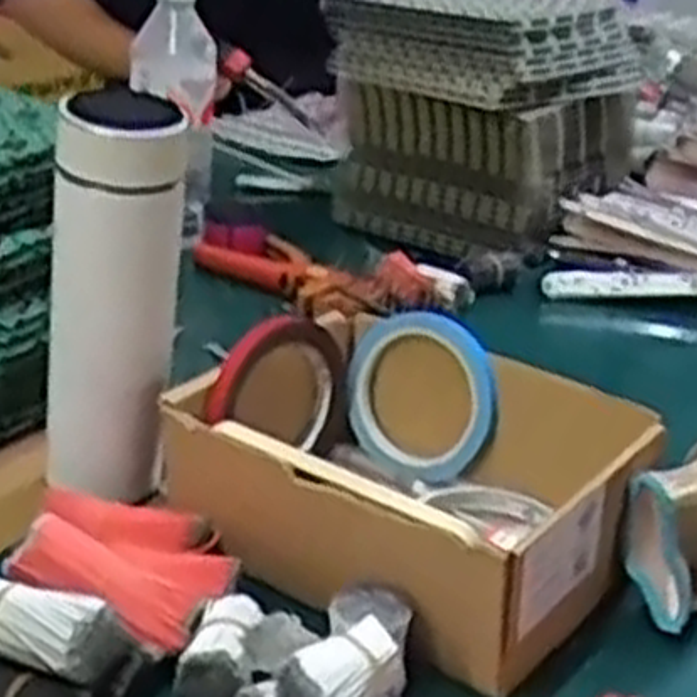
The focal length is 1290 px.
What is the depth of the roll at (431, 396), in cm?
75.0
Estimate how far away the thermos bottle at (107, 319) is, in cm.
68.4
